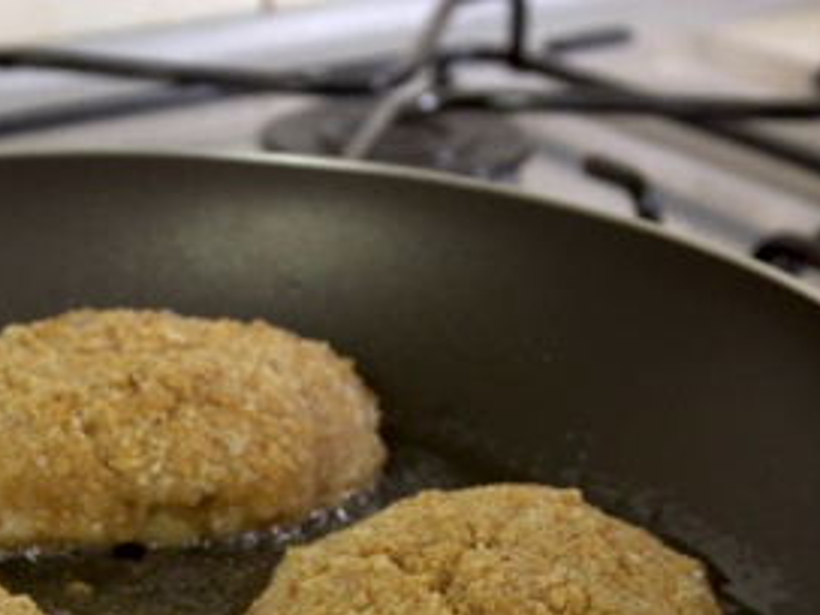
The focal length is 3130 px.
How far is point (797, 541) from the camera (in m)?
0.590
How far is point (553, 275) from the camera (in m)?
0.645
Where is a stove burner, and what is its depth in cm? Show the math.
Position in the image: (411, 140)
Edge pixels: (266, 128), (532, 152)
Size in the image = sqrt((532 - 266)**2 + (152 - 128)**2) = 267 px
Actual size ~ 6.4 cm
Depth = focal length * actual size / size in the image = 3130 * 6.4 / 267 = 75.0 cm
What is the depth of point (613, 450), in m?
0.626
